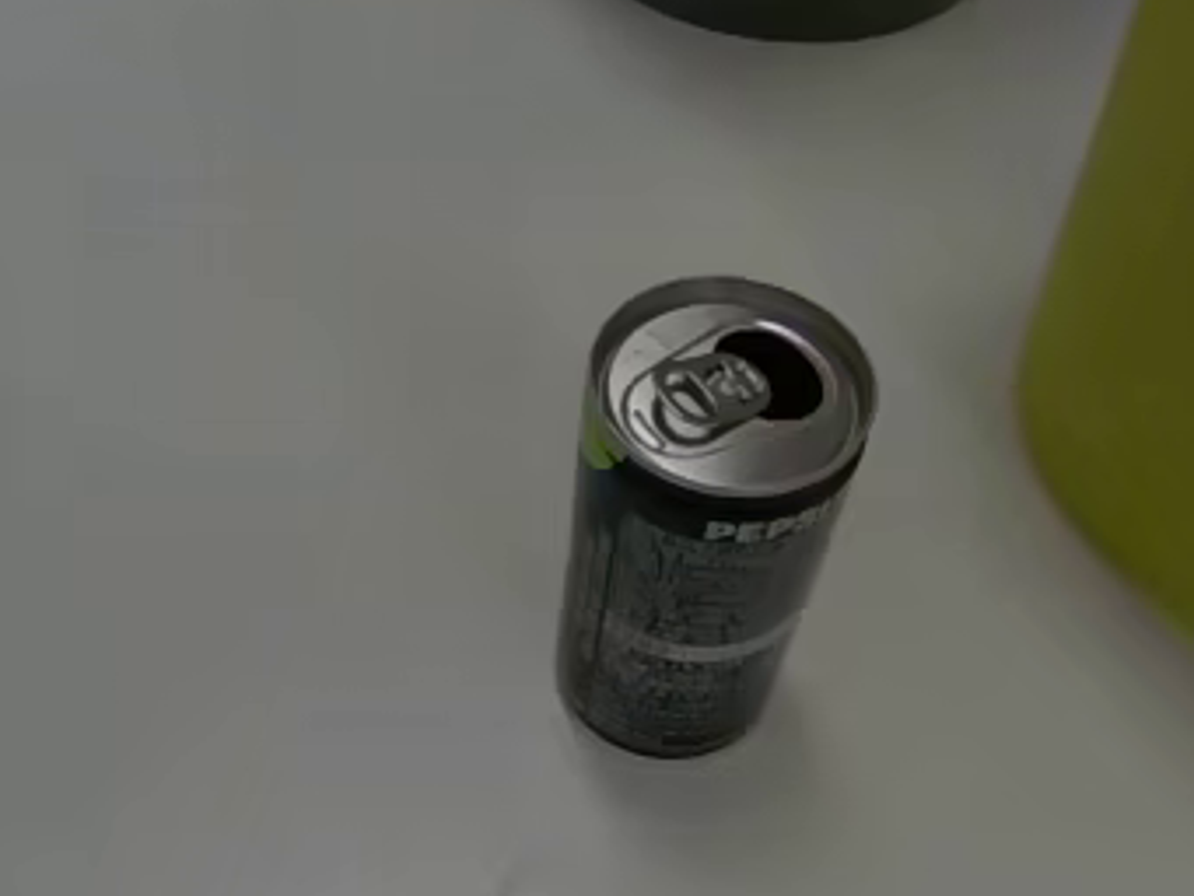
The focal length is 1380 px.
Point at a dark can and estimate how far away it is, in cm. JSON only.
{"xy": [719, 456], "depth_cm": 23.7}
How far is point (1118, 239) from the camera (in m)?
0.309
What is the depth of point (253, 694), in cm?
32.3
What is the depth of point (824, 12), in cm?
45.8
